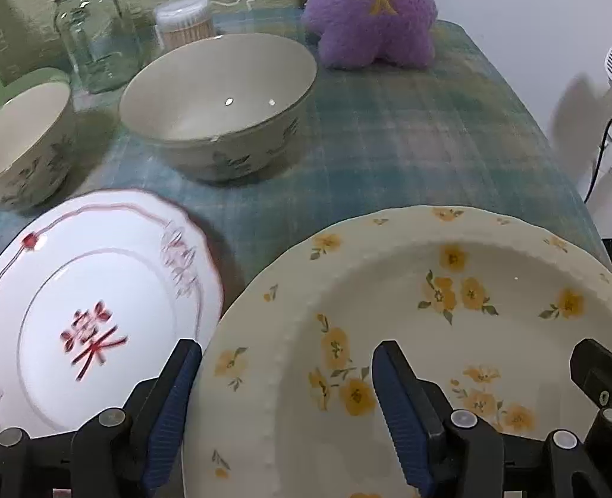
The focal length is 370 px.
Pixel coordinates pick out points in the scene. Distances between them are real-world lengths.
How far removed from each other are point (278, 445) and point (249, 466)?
0.035 feet

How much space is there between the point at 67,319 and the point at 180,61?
0.626 ft

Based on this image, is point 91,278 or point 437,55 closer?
point 91,278

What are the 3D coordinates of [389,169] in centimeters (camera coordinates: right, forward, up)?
(5.8, 24.4, 5.5)

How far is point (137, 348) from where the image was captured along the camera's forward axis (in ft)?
0.570

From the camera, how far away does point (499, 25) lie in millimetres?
403

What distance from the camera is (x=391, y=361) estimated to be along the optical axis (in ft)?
0.325

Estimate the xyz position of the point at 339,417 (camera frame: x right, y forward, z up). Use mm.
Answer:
(13, 120, -60)

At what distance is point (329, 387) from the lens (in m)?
0.124

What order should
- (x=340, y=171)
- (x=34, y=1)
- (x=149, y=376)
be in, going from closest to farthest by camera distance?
(x=149, y=376), (x=340, y=171), (x=34, y=1)

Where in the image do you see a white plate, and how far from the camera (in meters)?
[93,312], 0.186 meters

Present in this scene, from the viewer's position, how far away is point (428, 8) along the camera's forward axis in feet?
0.944

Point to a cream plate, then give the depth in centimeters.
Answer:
[408,312], 14.9 centimeters

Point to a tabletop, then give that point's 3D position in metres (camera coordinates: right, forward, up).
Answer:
[432, 145], at (0.096, 0.257, 0.077)

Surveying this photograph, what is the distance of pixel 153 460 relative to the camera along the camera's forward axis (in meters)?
0.066

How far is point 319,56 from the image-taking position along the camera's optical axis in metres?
0.317

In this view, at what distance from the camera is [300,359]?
11.5cm

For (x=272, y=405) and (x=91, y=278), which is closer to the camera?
(x=272, y=405)

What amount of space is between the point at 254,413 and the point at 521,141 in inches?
11.47

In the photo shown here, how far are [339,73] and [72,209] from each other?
256 millimetres
